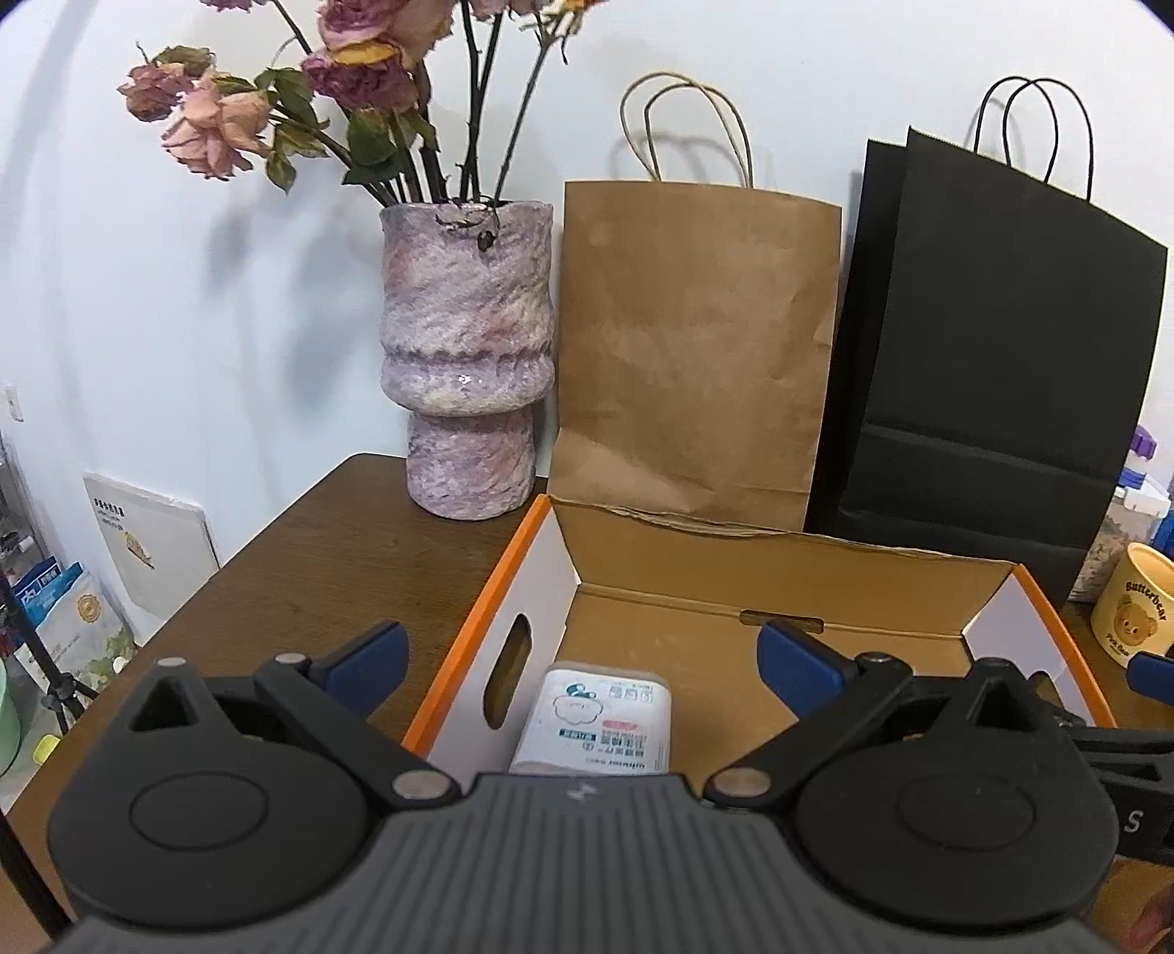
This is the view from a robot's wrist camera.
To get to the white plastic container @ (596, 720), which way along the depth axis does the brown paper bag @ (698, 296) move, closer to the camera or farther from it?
closer
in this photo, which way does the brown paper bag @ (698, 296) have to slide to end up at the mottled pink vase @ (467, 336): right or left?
left
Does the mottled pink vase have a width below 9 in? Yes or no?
Yes.
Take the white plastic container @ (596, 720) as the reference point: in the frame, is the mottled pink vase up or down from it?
up
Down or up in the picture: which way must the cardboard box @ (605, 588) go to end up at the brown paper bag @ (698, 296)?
up
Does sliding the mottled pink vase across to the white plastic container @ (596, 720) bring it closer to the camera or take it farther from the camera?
closer
